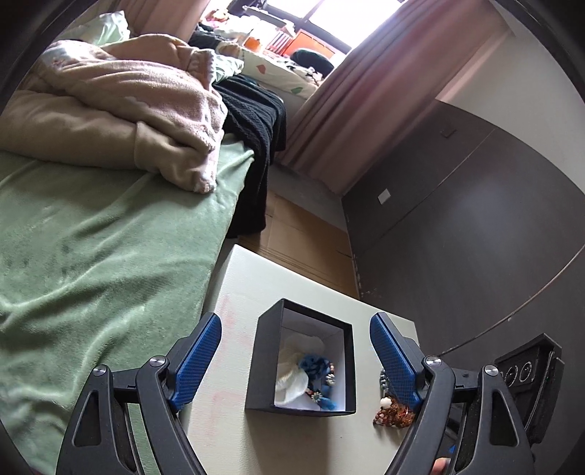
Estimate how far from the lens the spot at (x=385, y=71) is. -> 997 mm
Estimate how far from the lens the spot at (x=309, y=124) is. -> 1297 mm
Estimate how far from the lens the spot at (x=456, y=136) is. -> 896 mm
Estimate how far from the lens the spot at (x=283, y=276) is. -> 337 mm
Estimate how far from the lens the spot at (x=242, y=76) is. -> 1042 mm
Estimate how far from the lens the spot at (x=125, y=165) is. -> 246 mm
